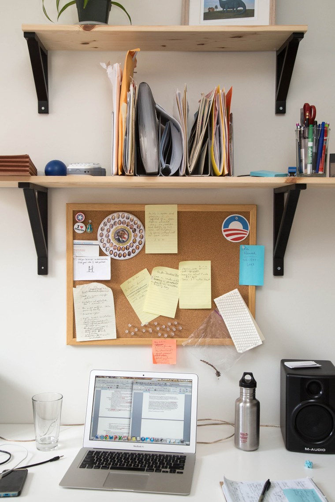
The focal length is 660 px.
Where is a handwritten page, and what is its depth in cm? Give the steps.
Location: (94, 312)
Endpoints: (90, 282), (97, 339)
Size in the image = sqrt((97 - 90)^2 + (339 - 282)^2) = 57 px
Real size: about 17.9 cm
Depth = focal length * real size / size in the image = 660 * 17.9 / 57 = 207.3 cm
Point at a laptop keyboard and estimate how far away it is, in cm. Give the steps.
Location: (133, 462)
Endpoints: (83, 459), (184, 463)
Size in the image = sqrt((184 - 83)^2 + (463 - 459)^2) = 101 px
Real size: about 27.5 cm
Depth = focal length * real size / size in the image = 660 * 27.5 / 101 = 179.7 cm
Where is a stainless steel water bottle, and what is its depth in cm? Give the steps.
Location: (247, 415)
Endpoints: (246, 450), (247, 372)
Size in the image = sqrt((247 - 246)^2 + (450 - 372)^2) = 78 px
Real size: about 22.6 cm
Depth = focal length * real size / size in the image = 660 * 22.6 / 78 = 191.2 cm
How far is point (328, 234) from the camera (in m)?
2.074
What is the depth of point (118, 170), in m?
1.833
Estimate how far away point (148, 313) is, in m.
2.069
